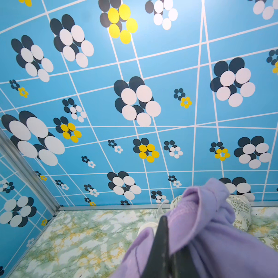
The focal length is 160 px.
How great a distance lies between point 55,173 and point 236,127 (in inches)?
33.85

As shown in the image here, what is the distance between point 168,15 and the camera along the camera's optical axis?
39.5cm

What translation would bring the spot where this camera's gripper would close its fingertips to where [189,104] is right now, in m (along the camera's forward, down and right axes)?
(0.396, -0.155, 0.155)

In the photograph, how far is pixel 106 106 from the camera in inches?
23.36

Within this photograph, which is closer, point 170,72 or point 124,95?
point 170,72

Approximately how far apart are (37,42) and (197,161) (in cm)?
66.1

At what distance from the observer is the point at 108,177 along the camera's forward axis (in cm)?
78.2

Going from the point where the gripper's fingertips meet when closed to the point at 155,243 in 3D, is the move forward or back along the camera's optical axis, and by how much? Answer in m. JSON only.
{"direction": "back", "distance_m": 0.021}

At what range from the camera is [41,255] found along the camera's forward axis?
2.493ft

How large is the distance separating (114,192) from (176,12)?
74.5cm

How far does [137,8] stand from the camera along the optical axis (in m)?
0.415

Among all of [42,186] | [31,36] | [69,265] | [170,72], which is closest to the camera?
[170,72]

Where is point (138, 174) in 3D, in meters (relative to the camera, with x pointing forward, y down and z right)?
(0.719, 0.151, 0.006)

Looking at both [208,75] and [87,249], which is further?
[87,249]

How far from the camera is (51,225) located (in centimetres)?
87.6

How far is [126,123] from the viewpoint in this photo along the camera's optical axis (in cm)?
60.5

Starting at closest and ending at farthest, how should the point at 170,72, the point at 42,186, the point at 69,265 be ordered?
1. the point at 170,72
2. the point at 69,265
3. the point at 42,186

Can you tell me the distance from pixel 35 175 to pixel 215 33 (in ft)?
3.254

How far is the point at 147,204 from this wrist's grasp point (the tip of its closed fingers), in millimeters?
742

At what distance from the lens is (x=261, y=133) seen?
454 millimetres

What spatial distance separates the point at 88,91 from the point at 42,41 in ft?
0.602

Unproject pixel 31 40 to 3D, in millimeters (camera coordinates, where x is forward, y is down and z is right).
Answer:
(553, -291, -329)

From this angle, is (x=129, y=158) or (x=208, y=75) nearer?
(x=208, y=75)

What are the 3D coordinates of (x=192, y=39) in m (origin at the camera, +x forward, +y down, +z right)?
(0.402, -0.257, 0.149)

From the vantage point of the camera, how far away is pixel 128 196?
81.3 cm

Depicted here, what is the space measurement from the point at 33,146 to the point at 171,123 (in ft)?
2.127

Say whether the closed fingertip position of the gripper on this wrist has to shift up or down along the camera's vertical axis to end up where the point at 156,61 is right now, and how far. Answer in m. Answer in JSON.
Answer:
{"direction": "up", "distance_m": 0.268}
